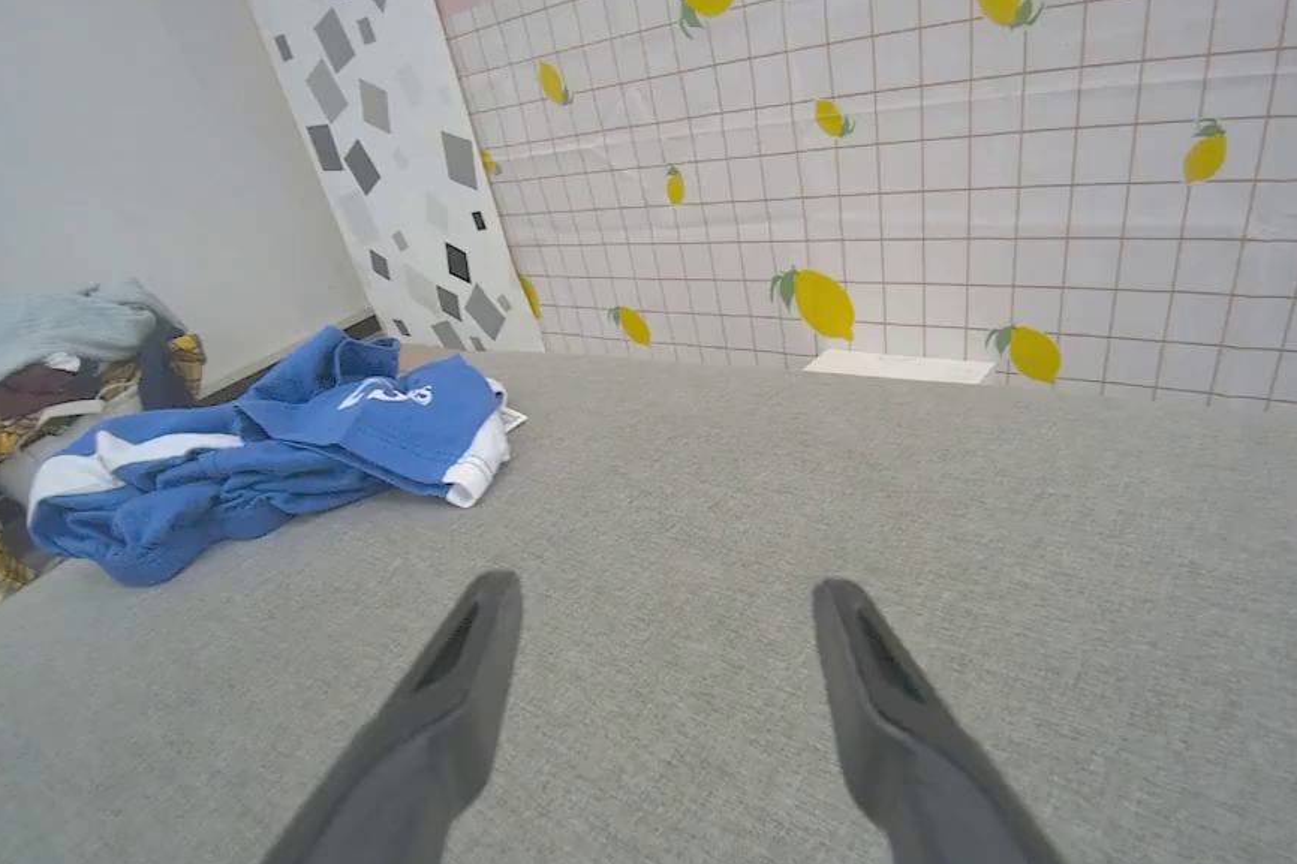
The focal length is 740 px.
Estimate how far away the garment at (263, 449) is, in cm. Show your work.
Real size ≈ 25.4 cm
Edge pixels: (29, 508), (498, 392)
Size in the image = √((498 - 29)² + (508 - 392)²) = 483 px
Depth = focal length × real size / size in the image = 740 × 25.4 / 483 = 38.9 cm
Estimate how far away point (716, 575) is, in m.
0.276
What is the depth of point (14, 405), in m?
1.194
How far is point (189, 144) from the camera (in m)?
1.631
